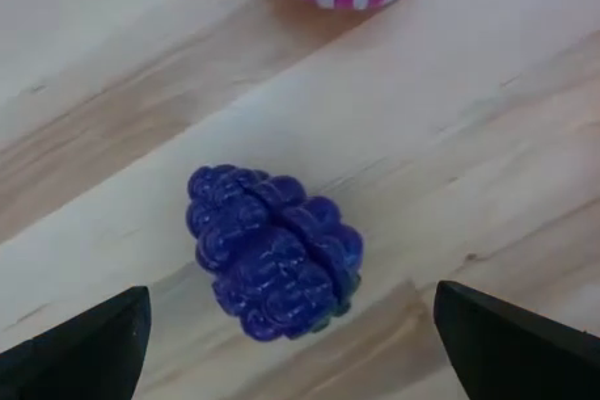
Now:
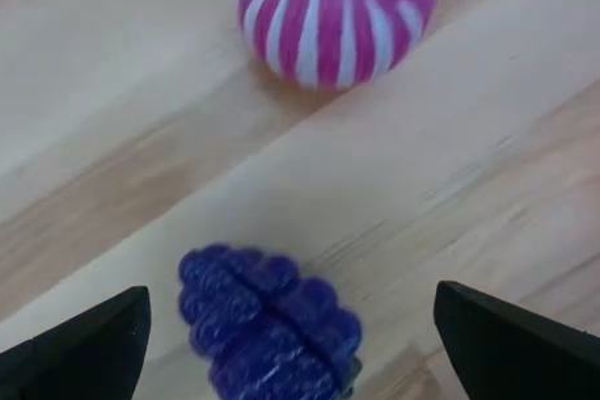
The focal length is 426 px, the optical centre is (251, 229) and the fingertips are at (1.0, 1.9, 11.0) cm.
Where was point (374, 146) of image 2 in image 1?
[385, 79]
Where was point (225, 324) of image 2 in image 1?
[231, 233]
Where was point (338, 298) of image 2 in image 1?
[341, 216]
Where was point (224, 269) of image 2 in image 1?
[233, 182]
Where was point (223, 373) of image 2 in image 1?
[226, 282]
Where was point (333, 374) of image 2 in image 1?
[333, 280]
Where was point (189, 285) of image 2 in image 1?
[198, 198]
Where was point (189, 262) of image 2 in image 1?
[198, 178]
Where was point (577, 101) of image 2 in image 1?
[585, 44]
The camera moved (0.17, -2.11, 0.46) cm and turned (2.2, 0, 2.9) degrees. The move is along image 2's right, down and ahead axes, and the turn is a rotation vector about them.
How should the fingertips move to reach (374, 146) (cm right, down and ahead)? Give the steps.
In image 1: (385, 79)
Lens distortion: small
Corrected for the turn = (385, 79) rotated by (-2.2, 0, -2.9) degrees = (376, 91)
Disparity in y = 91 - 146 = -55 px
Pixels from centre = 91 - 229 = -138 px
Depth = (focal length * move down - pixels from centre * move ahead) / disparity = (426 * (-2.11) - (-138) * 0.46) / (-55) = (-898.86 - (-63.48)) / (-55) = -835.38 / (-55) = 15.2 cm
Right of the camera = (x - centre x) * depth / focal length = (374 - 251) * 15.2 / 426 = 4.4 cm
Down from the camera = (y - centre y) * depth / focal length = (146 - 229) * 15.2 / 426 = -3.0 cm
Offset = (right, down, depth) - fingertips = (4.4, -3.0, 15.2) - (1.0, 1.9, 11.0) = (3.4, -4.9, 4.2) cm
Would the fingertips close on that exact spot? no
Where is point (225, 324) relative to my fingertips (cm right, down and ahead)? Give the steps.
In image 1: (231, 233)
Lens distortion: small
Corrected for the turn = (231, 233) rotated by (-2.2, 0, -2.9) degrees = (232, 250)
Disparity in y = 250 - 324 = -74 px
Pixels from centre = 250 - 229 = 21 px
Depth = (focal length * move down - pixels from centre * move ahead) / disparity = (426 * (-2.11) - 21 * 0.46) / (-74) = (-898.86 - 9.66) / (-74) = -908.52 / (-74) = 12.3 cm
Right of the camera = (x - centre x) * depth / focal length = (225 - 251) * 12.3 / 426 = -0.8 cm
Down from the camera = (y - centre y) * depth / focal length = (324 - 229) * 12.3 / 426 = 2.7 cm
Offset = (right, down, depth) - fingertips = (-0.8, 2.7, 12.3) - (1.0, 1.9, 11.0) = (-1.8, 0.8, 1.3) cm
Would the fingertips close on that exact spot? maybe
